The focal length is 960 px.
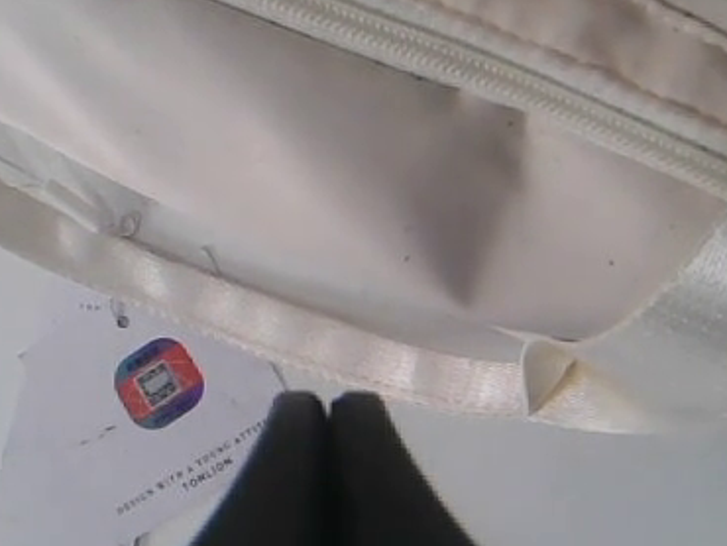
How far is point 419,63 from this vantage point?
17.3 cm

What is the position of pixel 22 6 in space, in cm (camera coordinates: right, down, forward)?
(-6.5, -5.1, 17.9)

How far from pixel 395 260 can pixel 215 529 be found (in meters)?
0.113

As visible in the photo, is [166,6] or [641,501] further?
[641,501]

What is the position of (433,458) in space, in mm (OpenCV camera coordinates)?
(21, 57, 306)

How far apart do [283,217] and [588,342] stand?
2.64 inches

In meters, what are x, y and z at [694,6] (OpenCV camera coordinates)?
(0.055, -0.045, 0.163)

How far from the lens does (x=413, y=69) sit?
175mm

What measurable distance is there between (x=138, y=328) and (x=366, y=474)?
228 millimetres

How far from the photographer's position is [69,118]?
0.219 meters

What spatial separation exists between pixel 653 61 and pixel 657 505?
17.6cm

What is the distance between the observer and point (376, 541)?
0.084 m

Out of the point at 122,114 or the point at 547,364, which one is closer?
the point at 122,114

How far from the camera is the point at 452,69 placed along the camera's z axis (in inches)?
6.81

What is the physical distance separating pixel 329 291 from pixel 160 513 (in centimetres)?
8.7

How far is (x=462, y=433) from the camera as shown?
30.7 centimetres

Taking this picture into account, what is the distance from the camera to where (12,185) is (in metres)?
0.303

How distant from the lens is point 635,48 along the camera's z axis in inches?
6.57

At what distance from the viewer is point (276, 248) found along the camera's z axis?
226 mm

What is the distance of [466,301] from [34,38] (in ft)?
0.333

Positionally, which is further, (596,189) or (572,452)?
(572,452)
